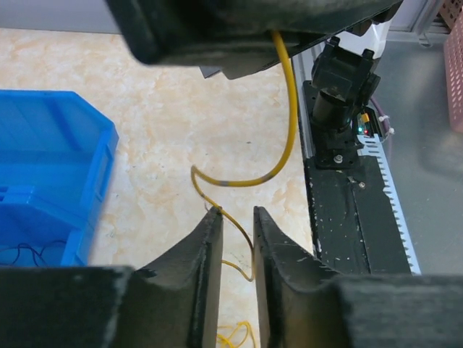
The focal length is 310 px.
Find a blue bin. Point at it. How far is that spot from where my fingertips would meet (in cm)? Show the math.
Where the fingertips would meet: at (237, 214), depth: about 14.9 cm
Blue bin: at (20, 144), depth: about 46.3 cm
Ahead = object depth - fingertip depth = 46.3 - 14.9 = 31.4 cm
Right of the fingertips: about -32.5 cm
Down from the fingertips: about -6.3 cm
Total distance = sqrt(ahead^2 + right^2 + down^2) = sqrt(31.4^2 + (-32.5)^2 + (-6.3)^2) = 45.6 cm
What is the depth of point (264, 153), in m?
0.499
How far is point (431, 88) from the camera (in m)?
0.601
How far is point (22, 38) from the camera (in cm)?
63.6
